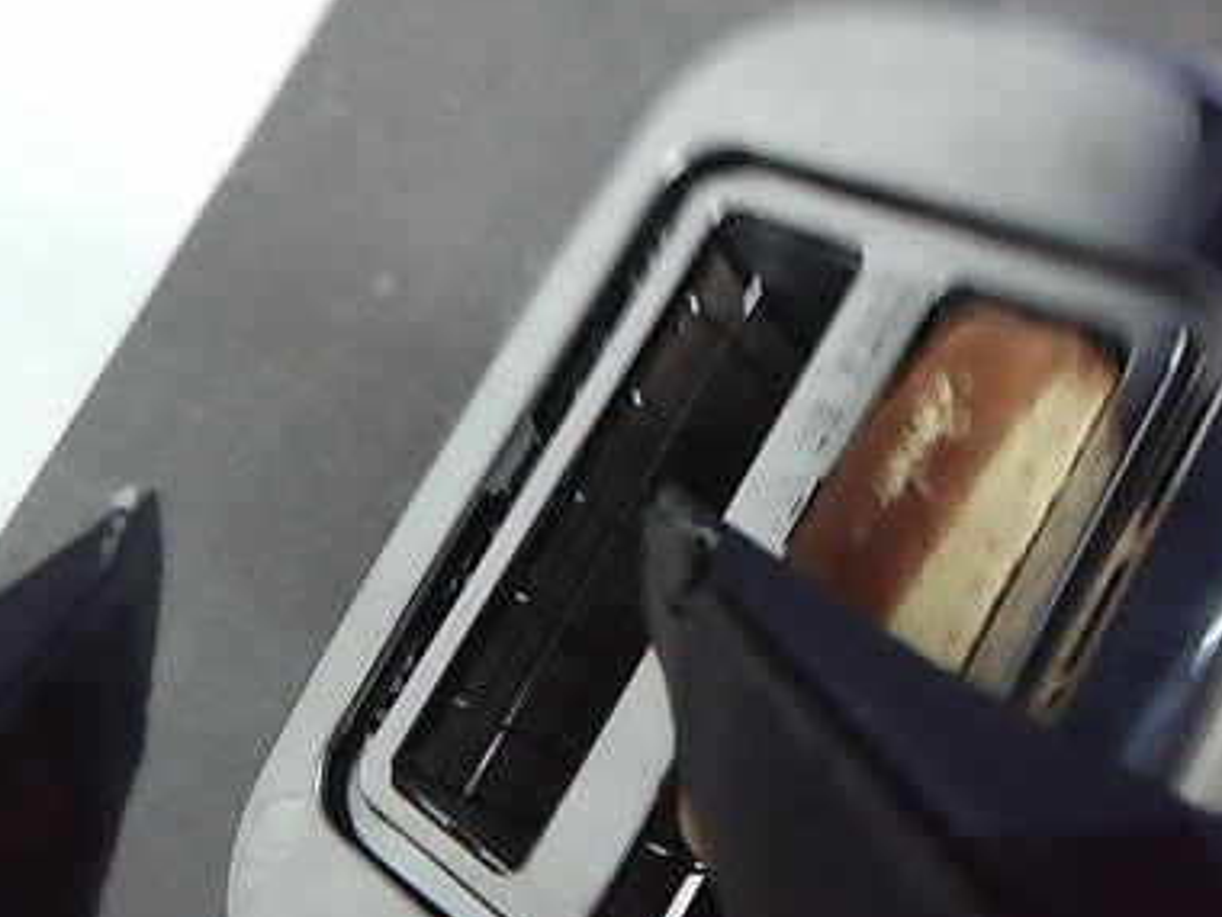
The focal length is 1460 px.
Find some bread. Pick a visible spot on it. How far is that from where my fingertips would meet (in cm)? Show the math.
Where the fingertips would meet: at (406, 541), depth ≈ 13.3 cm
Bread: at (950, 474), depth ≈ 27.0 cm
Ahead = object depth - fingertip depth = 27.0 - 13.3 = 13.7 cm
Right of the fingertips ≈ 10.0 cm
Down from the fingertips ≈ 1.5 cm
Total distance = √(ahead² + right² + down²) = √(13.7² + 10.0² + 1.5²) = 17.0 cm
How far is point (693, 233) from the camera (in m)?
0.327
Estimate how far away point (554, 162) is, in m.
0.595
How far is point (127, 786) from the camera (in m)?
0.117
